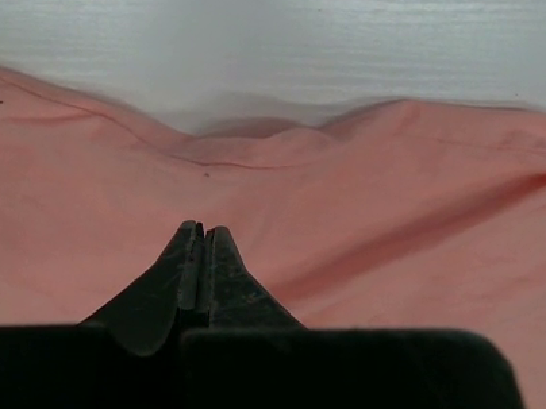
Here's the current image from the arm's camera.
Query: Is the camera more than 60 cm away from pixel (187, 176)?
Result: no
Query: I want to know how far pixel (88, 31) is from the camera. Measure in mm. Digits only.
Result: 206
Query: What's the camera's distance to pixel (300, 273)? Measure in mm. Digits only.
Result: 268
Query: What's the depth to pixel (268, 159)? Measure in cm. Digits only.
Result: 22.2
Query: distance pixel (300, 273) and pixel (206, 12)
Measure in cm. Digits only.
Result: 13.3
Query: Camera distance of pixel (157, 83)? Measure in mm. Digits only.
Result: 219
